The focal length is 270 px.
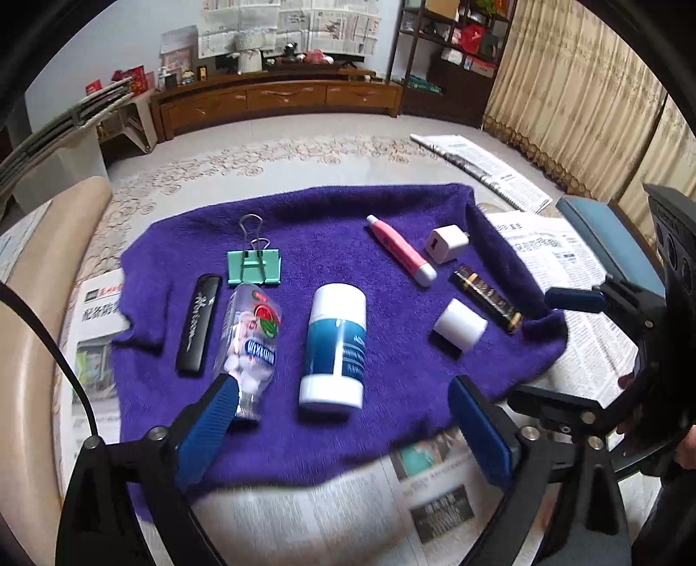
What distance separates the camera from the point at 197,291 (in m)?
0.179

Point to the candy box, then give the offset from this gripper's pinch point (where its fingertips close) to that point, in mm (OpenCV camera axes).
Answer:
[252, 331], offset (-51, -19, 13)

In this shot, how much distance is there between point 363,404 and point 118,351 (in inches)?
6.32

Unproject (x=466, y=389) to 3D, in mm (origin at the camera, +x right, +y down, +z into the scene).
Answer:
(49, 34, 95)

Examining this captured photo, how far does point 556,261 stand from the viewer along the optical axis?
0.887 feet

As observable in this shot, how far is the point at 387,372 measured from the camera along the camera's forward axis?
17.3 centimetres

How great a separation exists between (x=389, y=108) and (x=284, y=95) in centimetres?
82.8

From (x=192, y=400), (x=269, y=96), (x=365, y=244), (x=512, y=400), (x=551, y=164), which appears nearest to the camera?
(x=512, y=400)

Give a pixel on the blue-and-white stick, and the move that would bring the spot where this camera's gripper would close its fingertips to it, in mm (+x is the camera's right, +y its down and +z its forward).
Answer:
(334, 346), offset (-5, -11, 12)

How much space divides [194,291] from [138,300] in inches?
1.78

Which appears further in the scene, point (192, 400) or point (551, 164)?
point (551, 164)

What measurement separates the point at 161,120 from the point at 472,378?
2.083m

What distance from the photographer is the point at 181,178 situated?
0.968 feet

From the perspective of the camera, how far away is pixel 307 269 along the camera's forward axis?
21.4 cm

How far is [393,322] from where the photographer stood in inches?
7.66

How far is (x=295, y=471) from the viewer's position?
0.107 meters

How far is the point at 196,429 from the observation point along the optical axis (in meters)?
0.071

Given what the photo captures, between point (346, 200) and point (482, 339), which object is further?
point (346, 200)

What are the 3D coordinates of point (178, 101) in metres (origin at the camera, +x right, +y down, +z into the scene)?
(-1.077, -1.316, 1.113)
